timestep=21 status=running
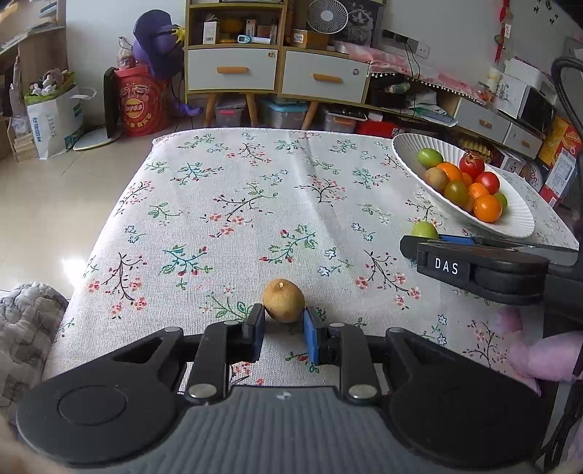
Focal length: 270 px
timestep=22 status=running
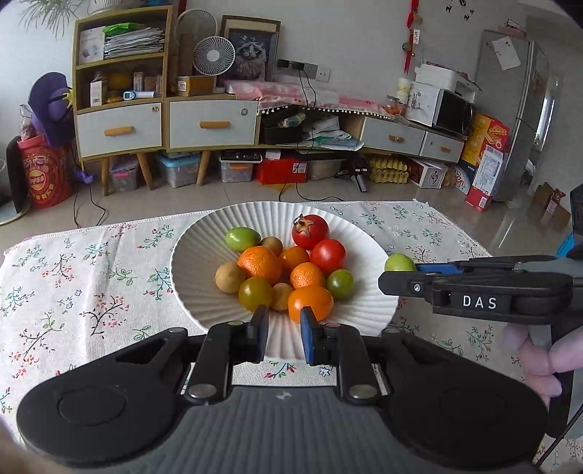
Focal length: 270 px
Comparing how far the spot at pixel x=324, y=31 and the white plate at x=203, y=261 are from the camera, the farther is the spot at pixel x=324, y=31.
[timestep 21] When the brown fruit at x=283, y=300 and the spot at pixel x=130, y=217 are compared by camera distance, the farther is the spot at pixel x=130, y=217.
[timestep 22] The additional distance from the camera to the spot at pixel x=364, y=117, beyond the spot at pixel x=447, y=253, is 804 mm.
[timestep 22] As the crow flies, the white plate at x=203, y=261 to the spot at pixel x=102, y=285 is 116 mm.
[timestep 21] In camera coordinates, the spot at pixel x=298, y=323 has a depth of 165 mm.
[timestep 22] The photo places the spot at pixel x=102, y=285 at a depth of 234 mm.
